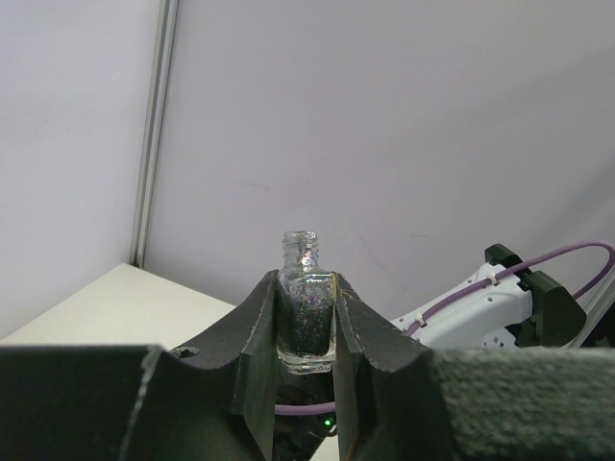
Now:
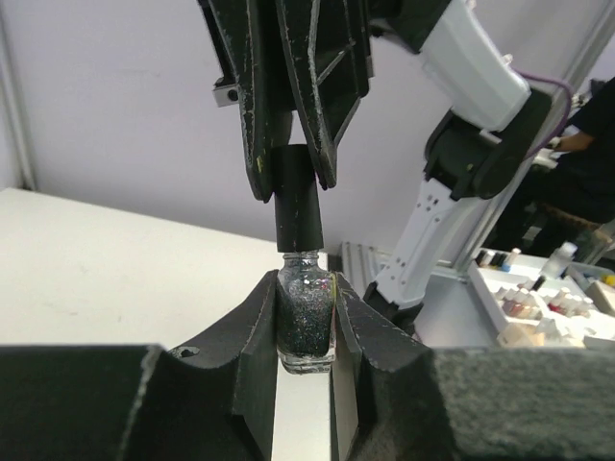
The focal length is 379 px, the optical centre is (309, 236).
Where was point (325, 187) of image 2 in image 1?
moved
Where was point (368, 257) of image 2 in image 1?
hidden
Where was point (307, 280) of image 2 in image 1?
moved
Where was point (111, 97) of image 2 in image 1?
[224, 201]
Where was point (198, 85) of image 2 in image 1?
[297, 200]
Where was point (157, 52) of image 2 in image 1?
[269, 171]
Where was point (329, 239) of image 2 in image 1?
hidden
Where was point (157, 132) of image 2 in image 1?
[254, 233]
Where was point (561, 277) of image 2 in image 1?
out of view
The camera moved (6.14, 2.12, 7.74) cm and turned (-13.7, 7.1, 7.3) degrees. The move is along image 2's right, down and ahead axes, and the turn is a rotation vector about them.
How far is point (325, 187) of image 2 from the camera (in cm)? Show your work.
Same point in image 1: it moved, so can't triangulate
Depth ≈ 12.6 cm
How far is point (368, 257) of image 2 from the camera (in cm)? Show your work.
Same point in image 1: hidden, so can't triangulate
Depth ≈ 89.5 cm
